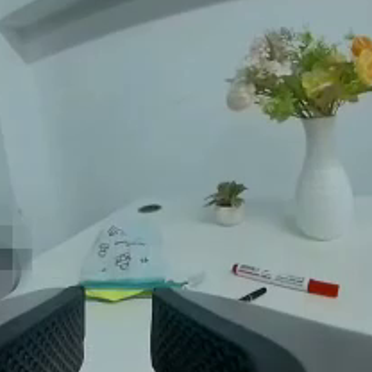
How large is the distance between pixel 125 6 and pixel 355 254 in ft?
2.918

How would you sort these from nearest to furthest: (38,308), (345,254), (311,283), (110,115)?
(38,308) → (311,283) → (345,254) → (110,115)

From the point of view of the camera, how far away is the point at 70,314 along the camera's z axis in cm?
9.4

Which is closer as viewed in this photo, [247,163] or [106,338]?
[106,338]

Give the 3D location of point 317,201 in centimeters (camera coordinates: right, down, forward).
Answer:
(21.5, 2.7, 44.3)

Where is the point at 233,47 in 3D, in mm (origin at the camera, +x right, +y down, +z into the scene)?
(155, -406, 756)

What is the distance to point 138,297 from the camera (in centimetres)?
36.5

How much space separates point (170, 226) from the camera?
0.605 m

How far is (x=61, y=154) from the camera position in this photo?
938mm

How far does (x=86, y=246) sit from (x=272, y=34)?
1.707 feet

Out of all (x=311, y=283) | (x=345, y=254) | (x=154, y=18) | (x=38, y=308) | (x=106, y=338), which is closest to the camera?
(x=38, y=308)

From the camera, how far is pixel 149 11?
0.751 m

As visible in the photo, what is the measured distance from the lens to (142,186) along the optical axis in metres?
0.920

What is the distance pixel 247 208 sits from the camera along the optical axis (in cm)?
64.8

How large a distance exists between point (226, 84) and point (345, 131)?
0.379 meters

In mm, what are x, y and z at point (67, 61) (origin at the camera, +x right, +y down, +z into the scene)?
(-411, -445, 832)

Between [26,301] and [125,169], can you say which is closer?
[26,301]

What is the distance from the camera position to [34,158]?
0.896 m

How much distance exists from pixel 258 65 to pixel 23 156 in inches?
32.86

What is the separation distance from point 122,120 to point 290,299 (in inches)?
28.72

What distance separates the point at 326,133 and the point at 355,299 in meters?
0.244

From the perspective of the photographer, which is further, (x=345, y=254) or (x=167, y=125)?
(x=167, y=125)

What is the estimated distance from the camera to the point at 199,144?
853 mm
